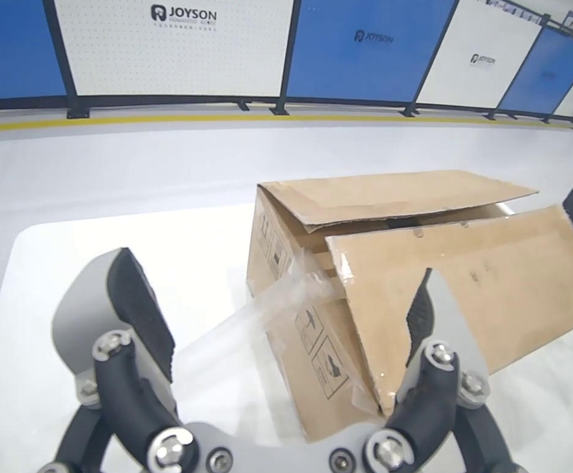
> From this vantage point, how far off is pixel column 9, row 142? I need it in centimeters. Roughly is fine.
165 centimeters
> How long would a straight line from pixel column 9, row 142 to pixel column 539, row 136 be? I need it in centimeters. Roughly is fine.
513 centimeters
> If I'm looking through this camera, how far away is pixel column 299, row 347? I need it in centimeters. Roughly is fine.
26 centimeters
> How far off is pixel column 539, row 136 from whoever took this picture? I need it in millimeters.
3507 millimeters
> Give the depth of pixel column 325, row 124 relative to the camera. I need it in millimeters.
2545 millimeters
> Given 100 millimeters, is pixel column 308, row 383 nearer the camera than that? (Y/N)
N
